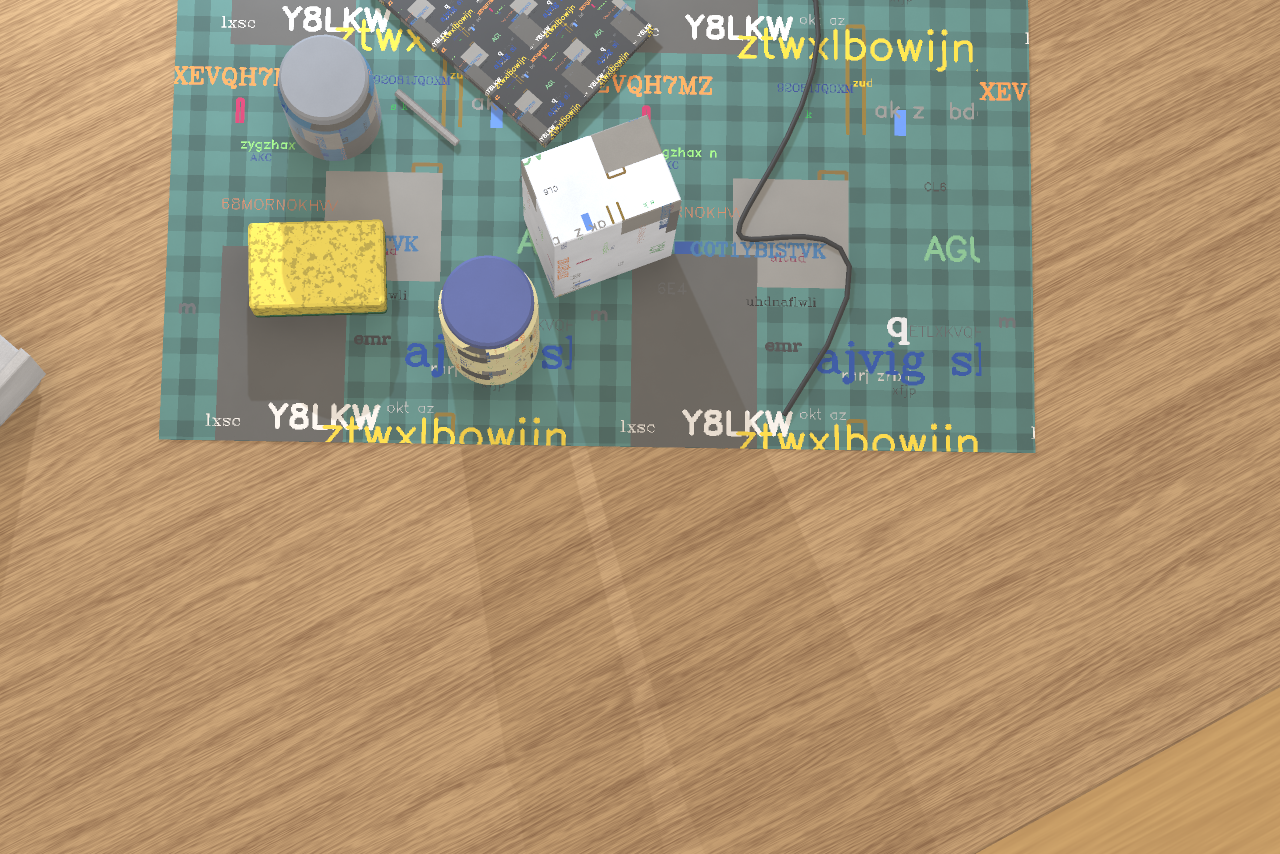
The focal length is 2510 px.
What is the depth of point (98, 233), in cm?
186.6
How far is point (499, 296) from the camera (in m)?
1.725
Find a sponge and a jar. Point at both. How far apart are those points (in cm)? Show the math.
Sponge: pixel (317, 268), depth ~ 183.1 cm
Jar: pixel (329, 97), depth ~ 178.1 cm
Difference across the image ~ 11.9 cm
Depth difference = 183.1 - 178.1 = 5.0 cm
Distance = sqrt(difference across the image**2 + depth difference**2) = sqrt(11.9**2 + 5.0**2) = 12.9 cm
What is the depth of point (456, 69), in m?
1.893
